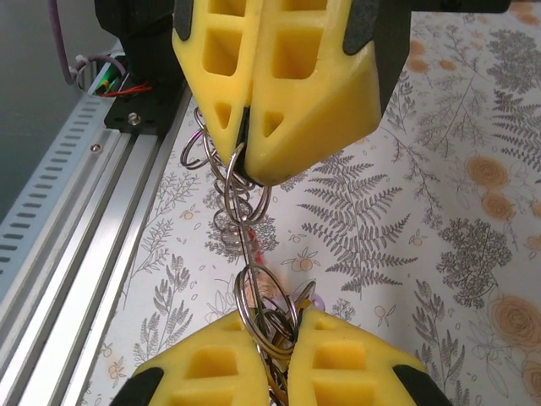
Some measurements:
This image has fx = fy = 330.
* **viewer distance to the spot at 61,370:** 0.23 metres.
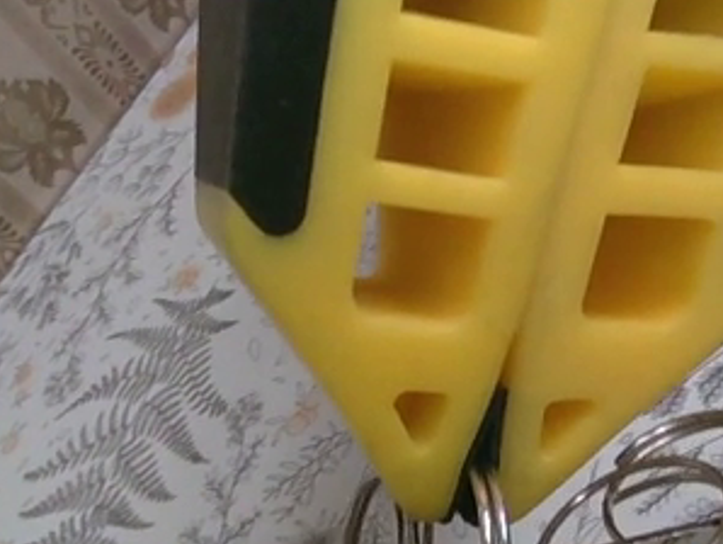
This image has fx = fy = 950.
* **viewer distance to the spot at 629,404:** 0.09 metres.
